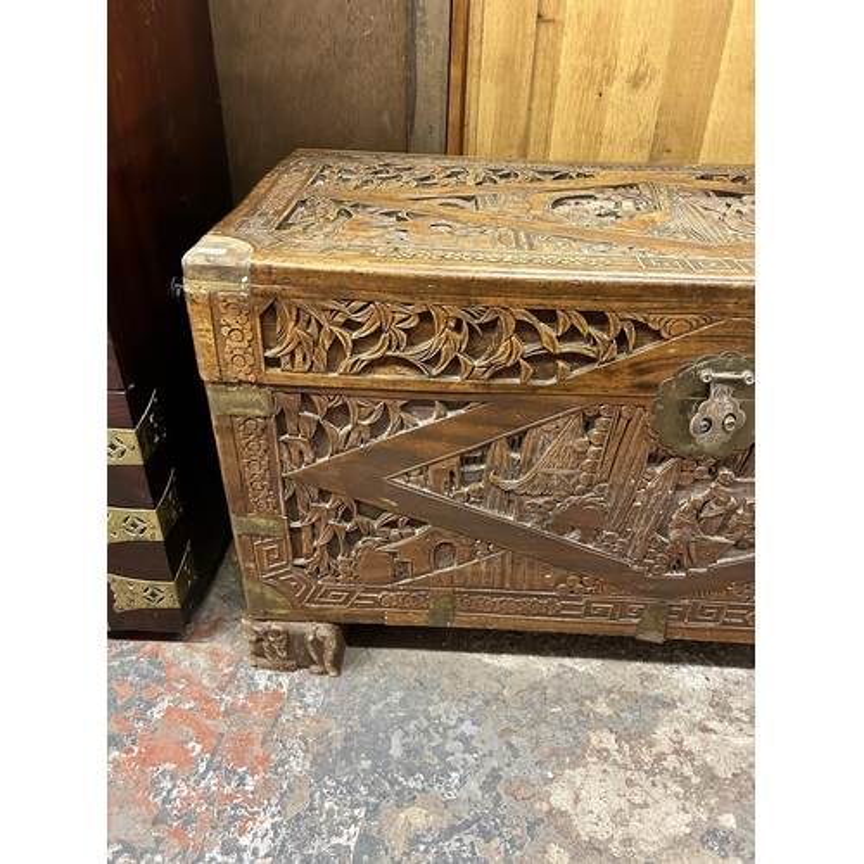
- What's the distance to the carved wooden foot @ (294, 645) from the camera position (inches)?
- Around 42.1 inches.
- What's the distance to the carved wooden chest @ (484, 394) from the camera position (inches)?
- Around 36.0 inches.
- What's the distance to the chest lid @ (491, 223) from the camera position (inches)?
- Around 38.0 inches.
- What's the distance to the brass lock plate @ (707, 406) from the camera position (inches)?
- Around 35.4 inches.
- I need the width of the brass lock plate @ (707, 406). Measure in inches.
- 4.7 inches wide.
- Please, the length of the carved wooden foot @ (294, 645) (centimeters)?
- It's about 11.0 centimeters long.
